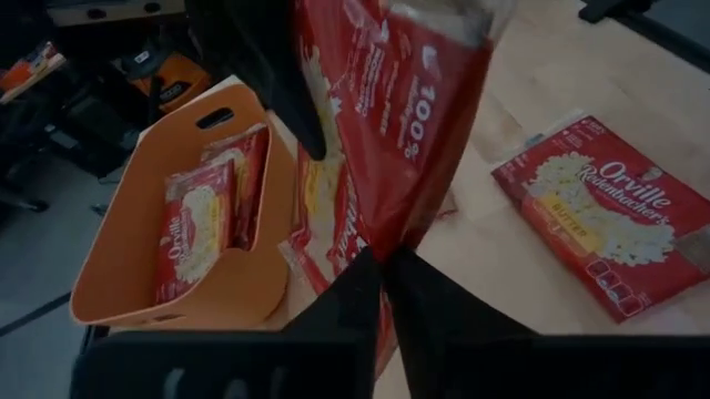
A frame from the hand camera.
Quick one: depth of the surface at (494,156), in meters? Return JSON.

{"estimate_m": 0.36}

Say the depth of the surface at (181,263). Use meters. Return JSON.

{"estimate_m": 0.38}

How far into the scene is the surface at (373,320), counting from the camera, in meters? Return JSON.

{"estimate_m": 0.06}

